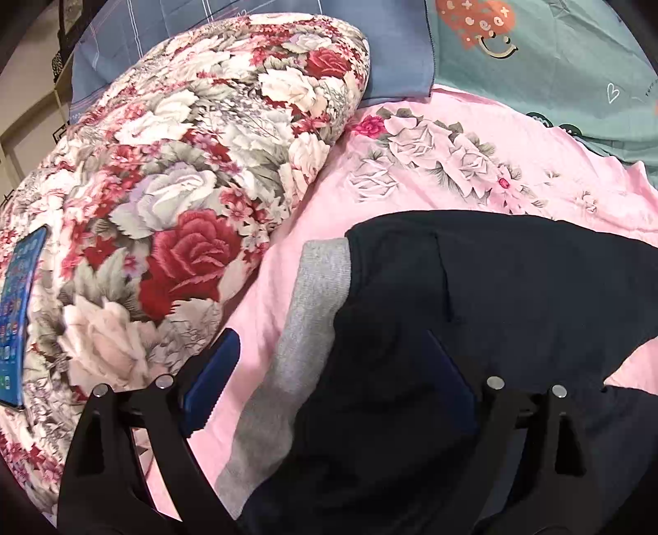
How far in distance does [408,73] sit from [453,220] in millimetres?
303

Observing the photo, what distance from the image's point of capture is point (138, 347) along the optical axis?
4.32 inches

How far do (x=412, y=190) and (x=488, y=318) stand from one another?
5.83 inches

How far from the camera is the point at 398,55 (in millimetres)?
305

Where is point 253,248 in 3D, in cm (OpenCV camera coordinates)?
(-5.8, -1.1, 19.1)

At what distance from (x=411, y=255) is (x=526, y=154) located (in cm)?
27.6

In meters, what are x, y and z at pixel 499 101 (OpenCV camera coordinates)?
(0.341, -0.321, 0.343)

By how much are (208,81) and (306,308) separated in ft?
0.783

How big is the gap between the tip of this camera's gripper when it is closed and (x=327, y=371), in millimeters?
33

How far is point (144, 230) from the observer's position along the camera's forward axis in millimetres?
120

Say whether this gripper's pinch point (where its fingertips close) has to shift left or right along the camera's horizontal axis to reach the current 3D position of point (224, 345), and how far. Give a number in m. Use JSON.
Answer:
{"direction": "left", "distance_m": 0.045}

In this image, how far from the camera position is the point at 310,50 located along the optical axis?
230mm

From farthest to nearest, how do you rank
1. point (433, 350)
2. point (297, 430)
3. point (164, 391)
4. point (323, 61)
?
point (323, 61) > point (297, 430) > point (433, 350) > point (164, 391)

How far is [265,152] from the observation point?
0.603 feet

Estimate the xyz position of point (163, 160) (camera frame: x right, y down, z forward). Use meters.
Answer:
(-0.116, -0.072, 0.140)

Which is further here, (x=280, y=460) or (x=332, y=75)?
(x=332, y=75)

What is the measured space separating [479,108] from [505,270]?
0.342 m

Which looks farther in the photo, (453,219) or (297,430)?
(453,219)

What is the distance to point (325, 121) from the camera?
0.237m

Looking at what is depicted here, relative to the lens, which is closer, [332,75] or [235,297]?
[235,297]

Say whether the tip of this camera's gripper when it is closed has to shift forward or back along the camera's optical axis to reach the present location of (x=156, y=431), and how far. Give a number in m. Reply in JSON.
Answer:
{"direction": "back", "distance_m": 0.084}

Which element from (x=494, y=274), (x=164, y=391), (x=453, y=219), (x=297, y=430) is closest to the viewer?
(x=164, y=391)

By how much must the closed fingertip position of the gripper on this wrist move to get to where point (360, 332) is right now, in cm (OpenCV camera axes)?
(1.9, 0.7, 1.6)

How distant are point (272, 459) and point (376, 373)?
0.084 m

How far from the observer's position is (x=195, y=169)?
14.8 cm

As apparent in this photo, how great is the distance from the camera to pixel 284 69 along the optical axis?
21.4 centimetres

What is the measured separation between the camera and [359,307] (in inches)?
6.07
